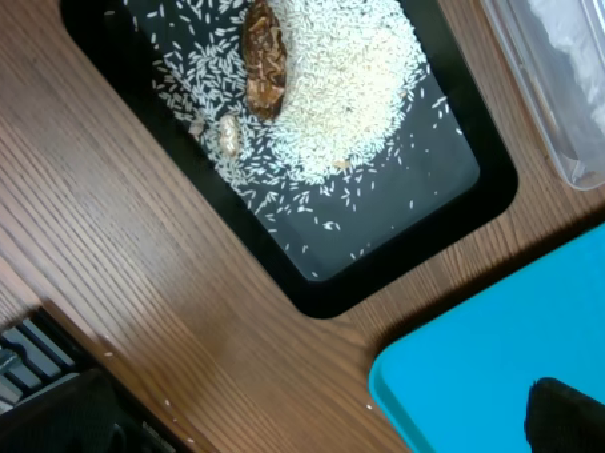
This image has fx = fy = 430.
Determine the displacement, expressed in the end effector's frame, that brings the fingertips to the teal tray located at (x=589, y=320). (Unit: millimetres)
right 254 mm, down 176 mm and forward 264 mm

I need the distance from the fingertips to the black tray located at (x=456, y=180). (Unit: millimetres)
about 275 mm

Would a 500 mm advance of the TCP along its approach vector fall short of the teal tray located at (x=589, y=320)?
no

